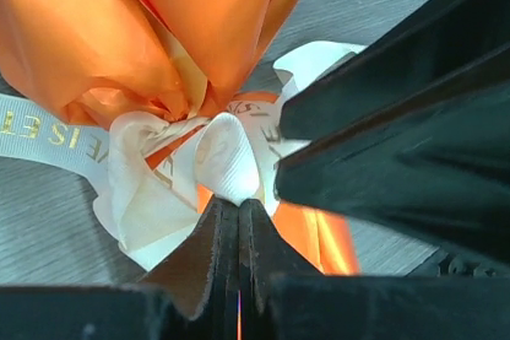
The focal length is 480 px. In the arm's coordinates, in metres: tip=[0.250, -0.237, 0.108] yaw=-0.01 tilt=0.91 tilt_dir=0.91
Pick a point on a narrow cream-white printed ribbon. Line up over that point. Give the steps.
Narrow cream-white printed ribbon: at (144, 205)
Where the gripper would land: (114, 156)
Error right in the picture ≈ -0.019 m, after correcting for the viewing angle (in raw pixels, the point is right of the landing spot)
Error up in the picture ≈ -0.002 m
Picture right, in the arm's axes = (cos(yaw), sin(yaw)) = (cos(-0.01), sin(-0.01)) = (1.000, -0.010)
Picture up, in the arm's axes = (-sin(yaw), cos(yaw)) = (0.010, 1.000)
Move = error right · picture right + error up · picture up = -0.019 · (1.000, -0.010) + (-0.002) · (0.010, 1.000) = (-0.019, -0.002) m
New position = tip + move = (0.250, -0.237) + (-0.019, -0.002) = (0.231, -0.239) m
Length of the move = √((-0.019)² + (-0.002)²) = 0.019 m
Lined up before the move (within 0.02 m)? 0.019 < 0.02, so yes
